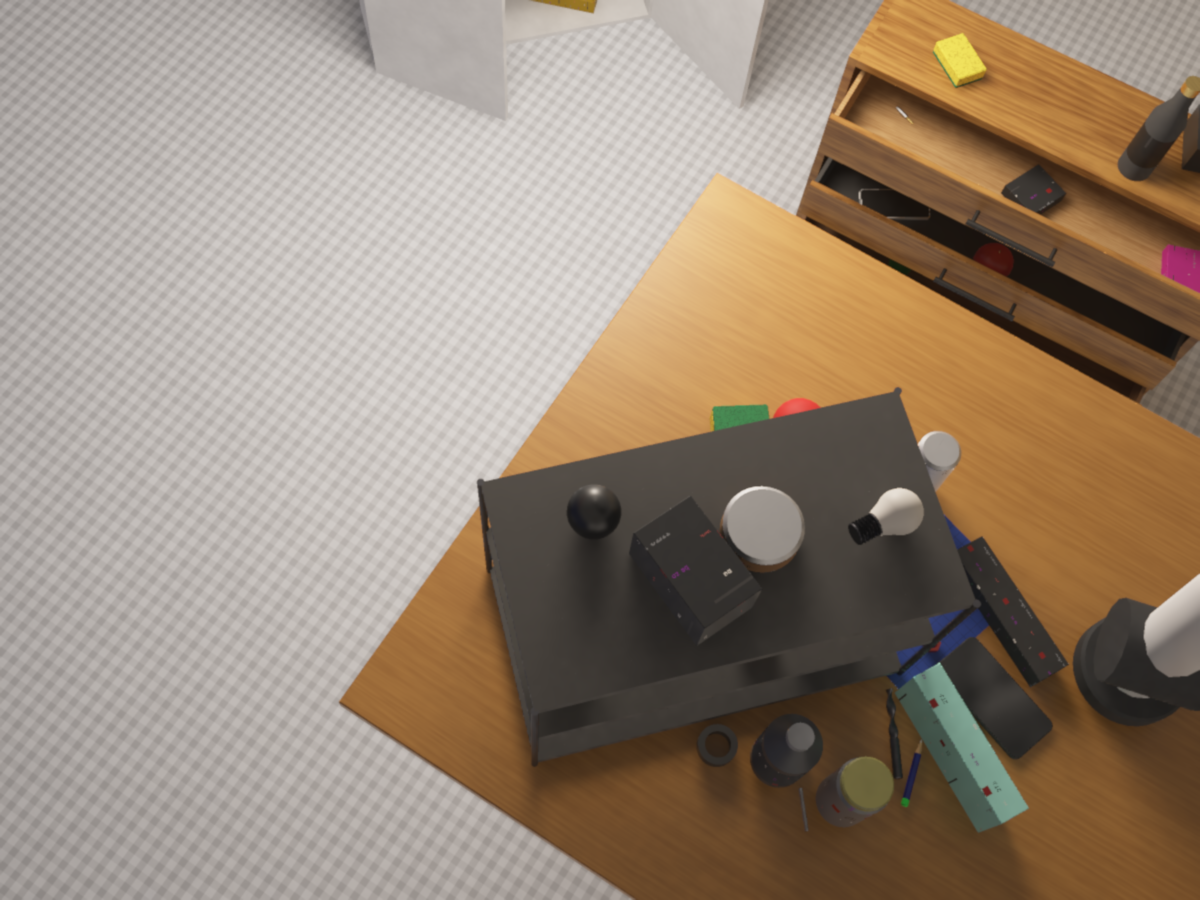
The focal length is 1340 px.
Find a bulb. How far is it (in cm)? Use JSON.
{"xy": [889, 517], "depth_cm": 137.5}
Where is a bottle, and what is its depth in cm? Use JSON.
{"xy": [786, 750], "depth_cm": 150.7}
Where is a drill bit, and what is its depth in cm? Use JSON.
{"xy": [894, 737], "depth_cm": 163.9}
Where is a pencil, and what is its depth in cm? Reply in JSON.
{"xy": [912, 776], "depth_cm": 162.4}
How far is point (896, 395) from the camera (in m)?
1.474
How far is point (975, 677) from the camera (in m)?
1.674
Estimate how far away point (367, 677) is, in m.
1.648
